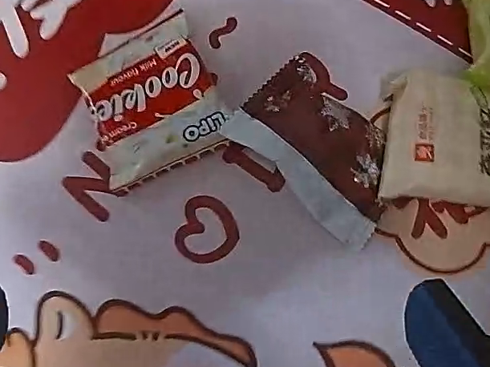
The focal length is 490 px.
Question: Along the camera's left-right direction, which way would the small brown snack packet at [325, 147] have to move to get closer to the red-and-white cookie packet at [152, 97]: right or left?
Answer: Left

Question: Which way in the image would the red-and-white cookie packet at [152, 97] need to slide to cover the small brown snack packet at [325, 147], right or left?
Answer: Right

